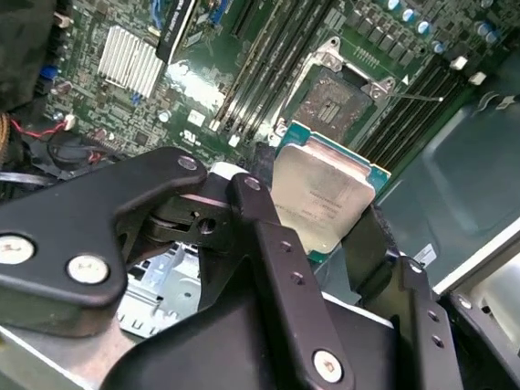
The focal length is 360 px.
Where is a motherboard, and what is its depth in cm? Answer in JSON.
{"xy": [210, 78], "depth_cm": 30.0}
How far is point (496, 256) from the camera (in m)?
0.20
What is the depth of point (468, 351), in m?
0.10
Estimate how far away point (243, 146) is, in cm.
32.3
